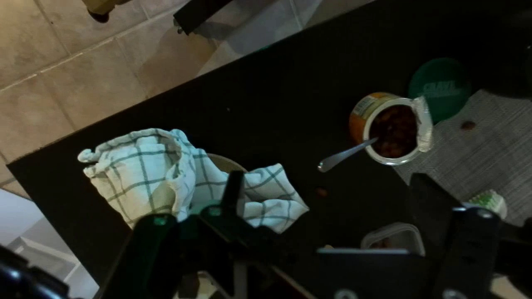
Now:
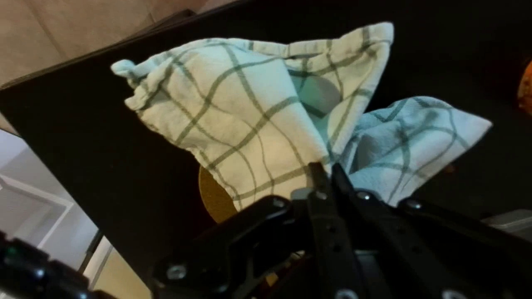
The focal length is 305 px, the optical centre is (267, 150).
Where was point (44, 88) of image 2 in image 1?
[39, 157]
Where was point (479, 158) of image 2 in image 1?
[344, 182]
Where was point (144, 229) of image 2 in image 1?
[109, 254]
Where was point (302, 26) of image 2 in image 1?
[192, 106]
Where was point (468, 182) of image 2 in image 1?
[344, 201]
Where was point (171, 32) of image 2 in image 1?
[112, 117]
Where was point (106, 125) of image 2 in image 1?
[78, 178]
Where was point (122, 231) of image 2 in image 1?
[93, 257]
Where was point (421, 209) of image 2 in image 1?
on the gripper
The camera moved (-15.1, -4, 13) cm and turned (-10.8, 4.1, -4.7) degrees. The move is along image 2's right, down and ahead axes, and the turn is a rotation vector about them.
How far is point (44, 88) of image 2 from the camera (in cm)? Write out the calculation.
Same point in image 1: (39, 157)
Lens distortion: small
Corrected for the turn = (39, 157) rotated by (10.8, -4.1, 4.7) degrees = (0, 76)
Disparity in x = 0 - 44 = -44 px
Pixels from centre = 0 - 267 = -267 px
Depth = (focal length × move right - pixels from centre × move ahead) / disparity = (305 × (-15.1) - (-267) × 13) / (-44) = (-4605.5 - (-3471)) / (-44) = -1134.5 / (-44) = 25.8 cm
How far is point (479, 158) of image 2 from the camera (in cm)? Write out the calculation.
Same point in image 1: (344, 182)
Lens distortion: small
Corrected for the turn = (344, 182) rotated by (10.8, -4.1, 4.7) degrees = (320, 130)
Disparity in x = 320 - 479 = -159 px
Pixels from centre = 320 - 267 = 53 px
Depth = (focal length × move right - pixels from centre × move ahead) / disparity = (305 × (-15.1) - 53 × 13) / (-159) = (-4605.5 - 689) / (-159) = -5294.5 / (-159) = 33.3 cm
